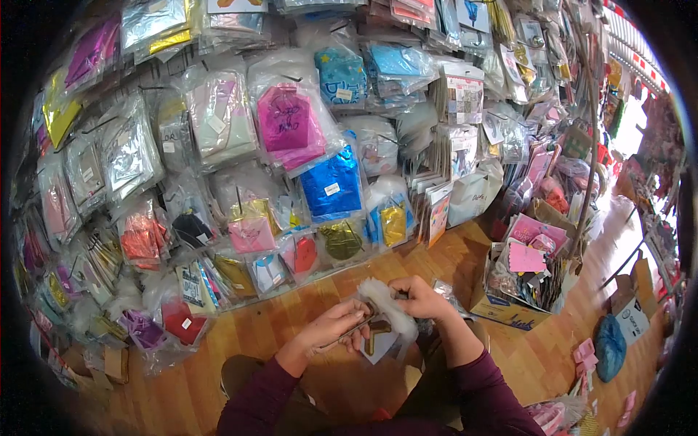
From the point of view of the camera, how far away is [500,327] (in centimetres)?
74.4

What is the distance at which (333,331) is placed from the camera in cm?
32.0

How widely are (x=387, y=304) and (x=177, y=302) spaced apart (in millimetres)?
649

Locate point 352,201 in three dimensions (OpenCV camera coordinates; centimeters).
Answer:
(0.0, -5.2, 57.8)

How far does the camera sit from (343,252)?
81.1 centimetres

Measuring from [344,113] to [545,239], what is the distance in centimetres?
90.4

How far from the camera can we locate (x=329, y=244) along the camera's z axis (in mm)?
792

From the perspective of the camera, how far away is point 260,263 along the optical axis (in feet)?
2.023

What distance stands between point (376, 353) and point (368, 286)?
0.159 meters

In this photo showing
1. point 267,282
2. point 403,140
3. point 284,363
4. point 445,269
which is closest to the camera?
point 284,363

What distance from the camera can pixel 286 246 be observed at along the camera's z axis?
0.669 metres

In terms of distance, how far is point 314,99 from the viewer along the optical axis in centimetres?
38.9

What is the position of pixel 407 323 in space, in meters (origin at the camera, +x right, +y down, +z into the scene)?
(0.092, 0.171, 0.340)

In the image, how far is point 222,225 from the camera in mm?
496

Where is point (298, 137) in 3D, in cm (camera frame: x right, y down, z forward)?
(-10.6, -16.5, 40.8)

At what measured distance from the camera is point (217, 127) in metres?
0.333

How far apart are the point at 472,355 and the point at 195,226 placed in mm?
612

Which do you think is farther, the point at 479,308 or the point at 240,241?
the point at 479,308

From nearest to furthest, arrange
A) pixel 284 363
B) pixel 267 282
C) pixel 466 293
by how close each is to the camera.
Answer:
pixel 284 363 < pixel 267 282 < pixel 466 293

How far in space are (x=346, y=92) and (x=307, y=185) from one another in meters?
0.243

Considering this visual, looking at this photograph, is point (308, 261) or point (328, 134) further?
point (308, 261)

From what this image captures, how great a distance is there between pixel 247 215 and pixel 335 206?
0.222m

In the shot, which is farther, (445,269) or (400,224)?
(445,269)
